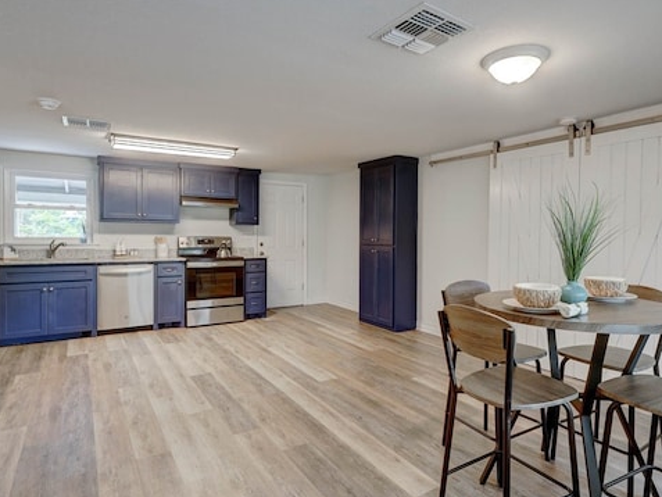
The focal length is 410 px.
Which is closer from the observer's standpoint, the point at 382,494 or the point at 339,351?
the point at 382,494

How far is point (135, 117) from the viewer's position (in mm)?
3605

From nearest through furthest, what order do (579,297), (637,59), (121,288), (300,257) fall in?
(579,297)
(637,59)
(121,288)
(300,257)

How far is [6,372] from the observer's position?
385 centimetres

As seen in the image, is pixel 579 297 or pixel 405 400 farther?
pixel 405 400

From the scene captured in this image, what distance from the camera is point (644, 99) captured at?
9.37 ft

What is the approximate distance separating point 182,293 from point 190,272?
0.29 metres

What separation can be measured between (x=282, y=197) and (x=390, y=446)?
16.7ft

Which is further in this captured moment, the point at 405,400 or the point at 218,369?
the point at 218,369

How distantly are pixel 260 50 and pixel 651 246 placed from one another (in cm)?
314

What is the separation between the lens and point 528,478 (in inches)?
84.6

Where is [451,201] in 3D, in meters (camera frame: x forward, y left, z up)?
(4.91, -1.47, 0.57)

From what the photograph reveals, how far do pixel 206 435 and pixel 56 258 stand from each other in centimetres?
382

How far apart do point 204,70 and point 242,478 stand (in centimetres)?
234

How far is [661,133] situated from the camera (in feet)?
9.72

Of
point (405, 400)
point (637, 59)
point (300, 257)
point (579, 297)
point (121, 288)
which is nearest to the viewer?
point (579, 297)

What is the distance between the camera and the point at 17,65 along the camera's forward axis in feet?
8.28

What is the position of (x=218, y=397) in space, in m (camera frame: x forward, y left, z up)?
(3.25, 0.86, -1.15)

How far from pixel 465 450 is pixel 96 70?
319 centimetres

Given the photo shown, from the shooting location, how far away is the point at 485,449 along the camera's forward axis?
2437mm

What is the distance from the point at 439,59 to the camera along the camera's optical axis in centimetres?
226

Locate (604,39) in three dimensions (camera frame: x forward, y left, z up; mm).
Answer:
(1986, -1376, 1051)

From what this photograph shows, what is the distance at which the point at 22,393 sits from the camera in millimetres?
3362
